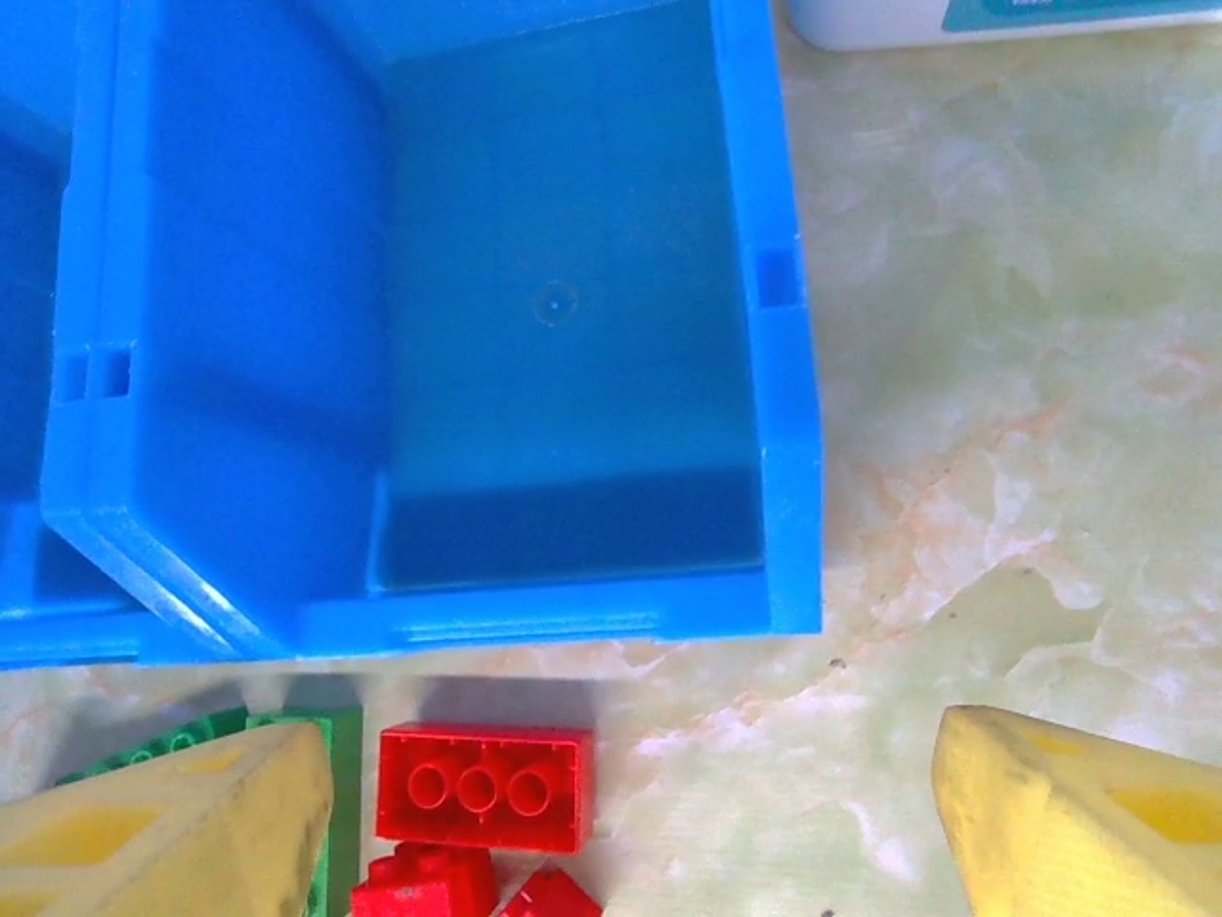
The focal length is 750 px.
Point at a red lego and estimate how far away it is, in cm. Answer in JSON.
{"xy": [455, 784], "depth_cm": 22.4}
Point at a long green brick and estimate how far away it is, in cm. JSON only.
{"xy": [337, 874], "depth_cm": 23.4}
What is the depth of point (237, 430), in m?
0.189
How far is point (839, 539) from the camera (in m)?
0.232
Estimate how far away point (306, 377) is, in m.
0.220
